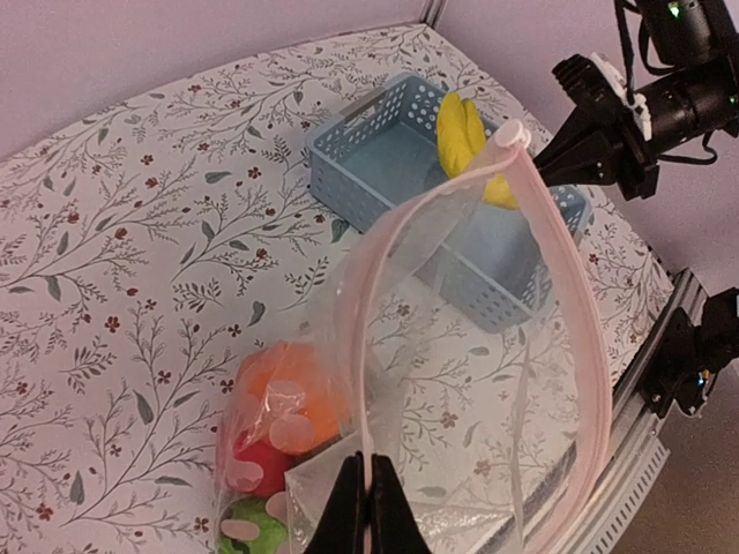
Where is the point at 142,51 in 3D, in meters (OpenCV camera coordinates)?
(-0.312, -0.308, 0.429)

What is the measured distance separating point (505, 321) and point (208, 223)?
0.34 meters

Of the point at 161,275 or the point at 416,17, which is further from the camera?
the point at 416,17

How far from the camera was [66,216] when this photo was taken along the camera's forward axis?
1.213 feet

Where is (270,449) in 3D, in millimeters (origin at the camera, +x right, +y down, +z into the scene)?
(-69, 129, 261)

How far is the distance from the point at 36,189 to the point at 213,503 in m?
0.43

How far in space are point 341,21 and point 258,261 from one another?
0.50 m

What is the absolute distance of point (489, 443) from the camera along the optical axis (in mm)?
362

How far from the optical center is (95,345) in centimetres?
32.2

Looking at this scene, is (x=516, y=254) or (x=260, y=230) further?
(x=516, y=254)

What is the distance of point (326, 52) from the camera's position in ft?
1.92

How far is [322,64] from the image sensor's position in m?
0.57

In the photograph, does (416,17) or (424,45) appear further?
(416,17)

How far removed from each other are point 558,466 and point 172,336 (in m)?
0.43

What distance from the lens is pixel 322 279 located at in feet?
1.33

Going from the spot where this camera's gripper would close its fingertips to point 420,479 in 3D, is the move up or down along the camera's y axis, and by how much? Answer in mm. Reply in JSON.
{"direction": "down", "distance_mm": 144}

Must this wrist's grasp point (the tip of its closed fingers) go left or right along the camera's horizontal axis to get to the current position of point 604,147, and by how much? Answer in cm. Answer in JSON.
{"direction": "right", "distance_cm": 17.7}

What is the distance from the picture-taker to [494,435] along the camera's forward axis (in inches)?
14.44

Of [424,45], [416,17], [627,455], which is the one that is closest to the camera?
[627,455]

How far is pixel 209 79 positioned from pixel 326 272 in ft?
1.18

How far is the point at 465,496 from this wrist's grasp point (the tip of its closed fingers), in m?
0.31

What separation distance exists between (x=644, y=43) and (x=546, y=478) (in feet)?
1.40

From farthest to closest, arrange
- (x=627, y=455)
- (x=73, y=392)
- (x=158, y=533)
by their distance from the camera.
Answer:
(x=627, y=455)
(x=73, y=392)
(x=158, y=533)

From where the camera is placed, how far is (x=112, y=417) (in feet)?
0.98

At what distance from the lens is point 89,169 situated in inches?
15.83

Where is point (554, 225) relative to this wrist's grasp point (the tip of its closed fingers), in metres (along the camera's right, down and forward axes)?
(0.073, -0.070, 0.047)

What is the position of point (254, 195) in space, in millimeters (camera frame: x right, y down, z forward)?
(-128, -87, 433)
